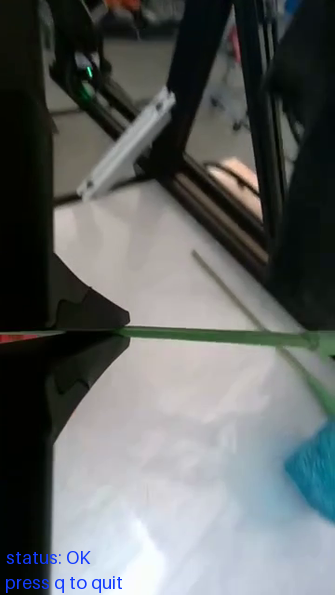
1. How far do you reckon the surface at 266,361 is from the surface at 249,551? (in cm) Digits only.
15.2
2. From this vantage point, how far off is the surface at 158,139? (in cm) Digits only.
36.7
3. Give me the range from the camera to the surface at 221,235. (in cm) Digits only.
36.8
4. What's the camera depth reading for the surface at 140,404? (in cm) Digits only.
24.3
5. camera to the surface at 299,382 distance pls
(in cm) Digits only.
29.3
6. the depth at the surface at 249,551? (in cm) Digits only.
20.7
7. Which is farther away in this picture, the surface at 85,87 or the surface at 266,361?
surface at 85,87
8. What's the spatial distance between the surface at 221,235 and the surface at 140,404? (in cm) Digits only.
22.4
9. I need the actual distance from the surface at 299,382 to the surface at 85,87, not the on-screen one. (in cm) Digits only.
49.5
